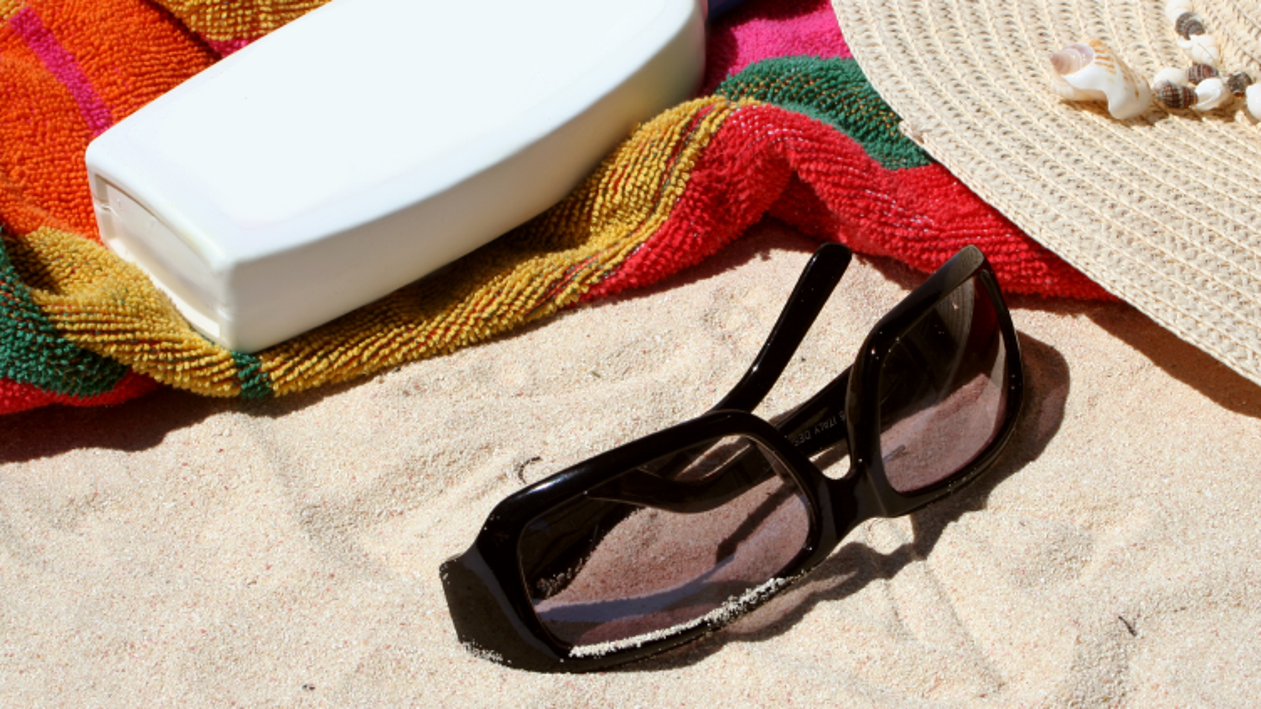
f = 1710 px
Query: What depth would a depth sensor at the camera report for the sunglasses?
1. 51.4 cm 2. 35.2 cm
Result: 2.
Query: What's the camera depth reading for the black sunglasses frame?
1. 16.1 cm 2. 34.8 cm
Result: 2.
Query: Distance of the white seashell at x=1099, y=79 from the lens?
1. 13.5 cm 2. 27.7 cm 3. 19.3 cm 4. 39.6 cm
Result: 4.
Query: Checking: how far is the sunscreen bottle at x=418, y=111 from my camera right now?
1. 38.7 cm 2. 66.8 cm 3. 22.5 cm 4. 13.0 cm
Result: 1.
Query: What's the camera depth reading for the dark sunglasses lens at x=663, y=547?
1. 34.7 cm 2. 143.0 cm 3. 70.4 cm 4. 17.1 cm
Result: 1.
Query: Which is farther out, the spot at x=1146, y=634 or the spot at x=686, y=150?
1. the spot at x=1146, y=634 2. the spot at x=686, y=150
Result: 2.
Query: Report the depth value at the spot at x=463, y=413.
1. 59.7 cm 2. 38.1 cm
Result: 2.
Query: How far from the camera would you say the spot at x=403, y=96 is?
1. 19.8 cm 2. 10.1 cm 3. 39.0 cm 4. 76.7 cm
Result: 3.
